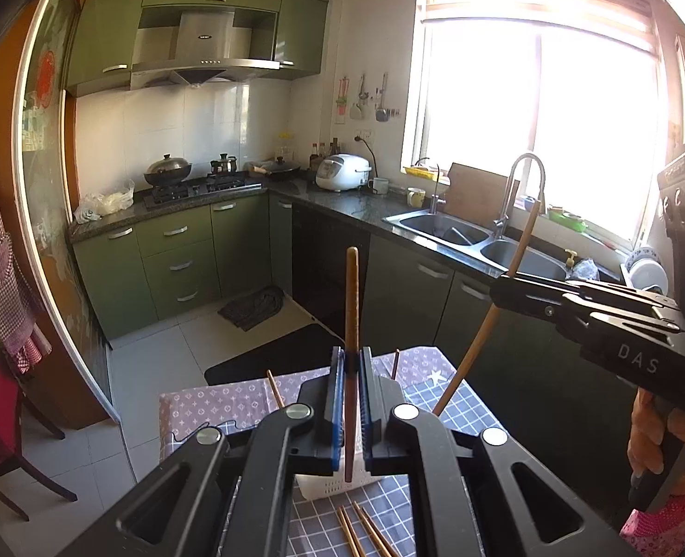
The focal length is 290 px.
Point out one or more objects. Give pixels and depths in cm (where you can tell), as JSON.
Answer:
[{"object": "double sink", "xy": [472, 242]}, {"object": "dark brown chopstick", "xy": [352, 307]}, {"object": "white slotted utensil basket", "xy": [332, 486], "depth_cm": 30.2}]

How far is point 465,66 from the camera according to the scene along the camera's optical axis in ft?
3.81

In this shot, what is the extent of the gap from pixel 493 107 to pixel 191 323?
7.338 ft

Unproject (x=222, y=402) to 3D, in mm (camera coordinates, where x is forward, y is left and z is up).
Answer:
(463, 225, -229)

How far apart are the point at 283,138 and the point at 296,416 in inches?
94.72

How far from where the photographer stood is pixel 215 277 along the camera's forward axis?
5.712 feet

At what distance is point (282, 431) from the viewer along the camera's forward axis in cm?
6.9

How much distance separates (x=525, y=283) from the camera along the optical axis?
0.13 metres

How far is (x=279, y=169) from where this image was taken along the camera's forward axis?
1836 mm

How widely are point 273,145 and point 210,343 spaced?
1.60m

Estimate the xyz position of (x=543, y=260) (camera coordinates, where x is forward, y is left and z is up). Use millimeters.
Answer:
(994, -852, 83)

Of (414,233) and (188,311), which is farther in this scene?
(188,311)

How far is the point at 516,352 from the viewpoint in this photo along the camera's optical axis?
0.80 metres

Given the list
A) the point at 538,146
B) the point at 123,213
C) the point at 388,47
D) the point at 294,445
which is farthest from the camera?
the point at 388,47

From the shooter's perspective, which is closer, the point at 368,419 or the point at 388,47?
the point at 368,419

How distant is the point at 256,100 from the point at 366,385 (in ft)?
7.86

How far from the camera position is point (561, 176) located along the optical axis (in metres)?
1.01

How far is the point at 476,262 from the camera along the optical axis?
893 mm
